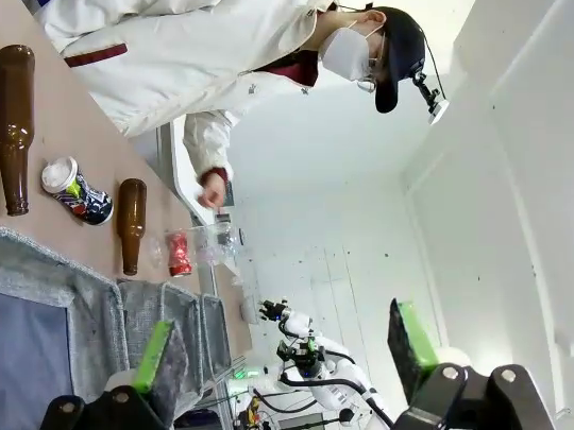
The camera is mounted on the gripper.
the point at column 330, row 274 z-depth - 12.0 ft.
distance from camera to the point at column 453, row 48 - 8.0 ft.
depth at the point at column 408, row 246 - 12.2 ft.
depth reading for the point at column 293, row 171 - 12.2 ft.
the point at column 289, row 226 range from camera - 12.6 ft.
